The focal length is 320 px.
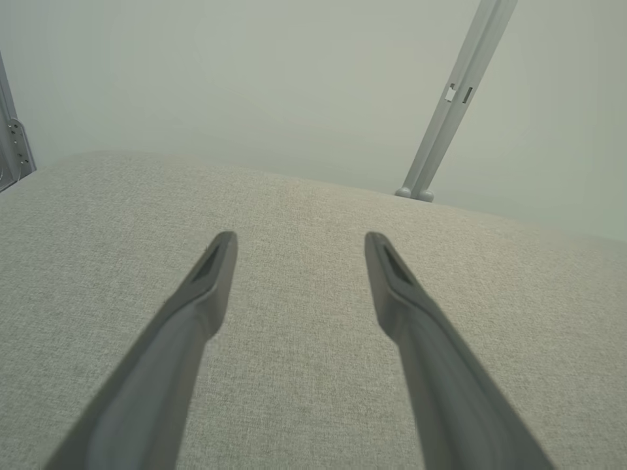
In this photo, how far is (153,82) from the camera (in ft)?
1.987

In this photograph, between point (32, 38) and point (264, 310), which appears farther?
point (32, 38)

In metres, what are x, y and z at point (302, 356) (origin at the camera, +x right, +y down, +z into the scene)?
(-0.008, 0.089, 0.238)

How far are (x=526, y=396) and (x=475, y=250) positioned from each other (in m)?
0.182

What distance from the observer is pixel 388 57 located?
59.7cm

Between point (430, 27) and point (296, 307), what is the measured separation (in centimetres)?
56.6

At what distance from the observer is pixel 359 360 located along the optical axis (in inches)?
9.70

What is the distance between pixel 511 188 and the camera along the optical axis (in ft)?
2.576

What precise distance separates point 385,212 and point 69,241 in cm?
35.5

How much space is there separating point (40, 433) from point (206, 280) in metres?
0.178

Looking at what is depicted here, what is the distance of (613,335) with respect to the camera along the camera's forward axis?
33.7 centimetres

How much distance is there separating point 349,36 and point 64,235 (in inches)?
21.69

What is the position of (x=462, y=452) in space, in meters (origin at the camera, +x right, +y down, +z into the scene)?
(0.027, 0.039, 0.059)

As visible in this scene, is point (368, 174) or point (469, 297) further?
point (368, 174)

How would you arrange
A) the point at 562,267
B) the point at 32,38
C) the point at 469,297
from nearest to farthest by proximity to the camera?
the point at 469,297 → the point at 562,267 → the point at 32,38

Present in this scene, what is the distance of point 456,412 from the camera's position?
0.064 meters

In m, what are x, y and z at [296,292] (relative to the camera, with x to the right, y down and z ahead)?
(-0.015, 0.050, 0.283)

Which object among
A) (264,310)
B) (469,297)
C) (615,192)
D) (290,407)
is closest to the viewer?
(290,407)

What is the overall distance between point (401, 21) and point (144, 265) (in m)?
0.580

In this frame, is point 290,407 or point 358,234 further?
point 358,234

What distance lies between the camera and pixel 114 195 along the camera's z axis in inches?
13.33

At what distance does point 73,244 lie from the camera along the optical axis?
0.270 metres

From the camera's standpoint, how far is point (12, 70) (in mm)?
573
